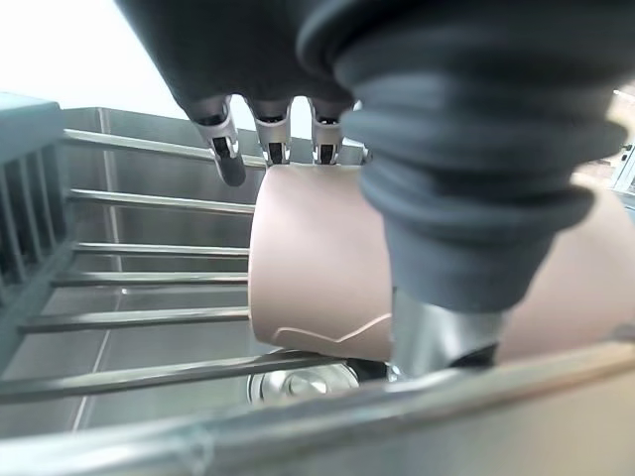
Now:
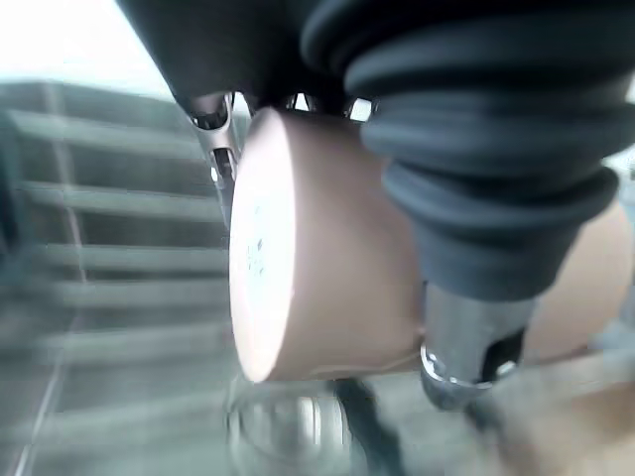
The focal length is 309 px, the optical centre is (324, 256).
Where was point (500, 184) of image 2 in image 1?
on the gripper
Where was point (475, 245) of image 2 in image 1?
on the gripper
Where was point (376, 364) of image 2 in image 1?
moved
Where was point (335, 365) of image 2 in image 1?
moved
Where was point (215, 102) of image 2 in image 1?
on the gripper
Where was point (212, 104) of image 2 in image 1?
on the gripper
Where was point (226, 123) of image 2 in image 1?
on the gripper
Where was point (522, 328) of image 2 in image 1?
on the gripper
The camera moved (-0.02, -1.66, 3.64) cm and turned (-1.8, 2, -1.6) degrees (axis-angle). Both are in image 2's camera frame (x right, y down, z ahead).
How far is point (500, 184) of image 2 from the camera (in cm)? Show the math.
Same point in image 1: it moves with the camera, so can't triangulate
Estimated depth ≈ 5.2 cm
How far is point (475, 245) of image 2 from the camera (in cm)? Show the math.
Same point in image 1: it moves with the camera, so can't triangulate
Estimated depth ≈ 5.8 cm
